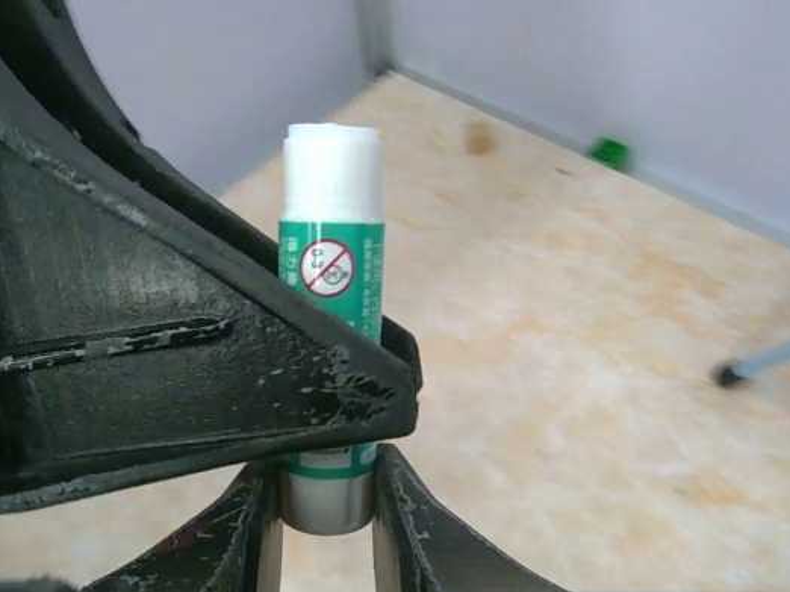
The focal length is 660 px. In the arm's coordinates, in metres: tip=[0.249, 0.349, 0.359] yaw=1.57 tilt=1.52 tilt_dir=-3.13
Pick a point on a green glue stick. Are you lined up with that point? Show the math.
Green glue stick: pixel (333, 220)
Going straight down, the gripper lands at: (332, 458)
Error right in the image ≈ 0.009 m
Error up in the image ≈ 0.013 m
Image right, in the arm's axes = (cos(yaw), sin(yaw)) = (cos(1.57), sin(1.57)) = (0.001, 1.000)
Image up, in the arm's axes = (-sin(yaw), cos(yaw)) = (-1.000, 0.001)
Move = error right × image right + error up × image up = 0.009 × (0.001, 1.000) + 0.013 × (-1.000, 0.001) = (-0.013, 0.009) m
Goal = tip + move = (0.249, 0.349) + (-0.013, 0.009) = (0.236, 0.358) m
Distance to move = √((-0.013)² + 0.009²) = 0.016 m
Lined up (within 0.02 m)? 0.016 < 0.02, so yes
